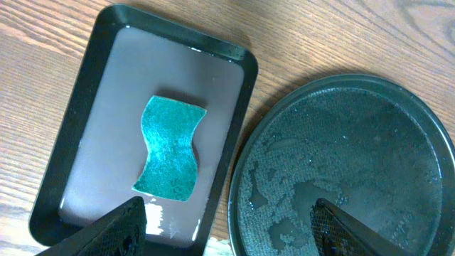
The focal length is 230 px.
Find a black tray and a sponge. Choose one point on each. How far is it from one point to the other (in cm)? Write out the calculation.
Black tray: pixel (119, 17), depth ~ 27.0 cm
Sponge: pixel (171, 116), depth ~ 26.9 cm
Difference across the image ~ 13.3 cm
Depth difference = 27.0 - 26.9 = 0.1 cm
Distance = sqrt(difference across the image**2 + depth difference**2) = sqrt(13.3**2 + 0.1**2) = 13.3 cm
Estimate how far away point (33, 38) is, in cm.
27.2
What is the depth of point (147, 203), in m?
0.29
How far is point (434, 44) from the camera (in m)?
0.37
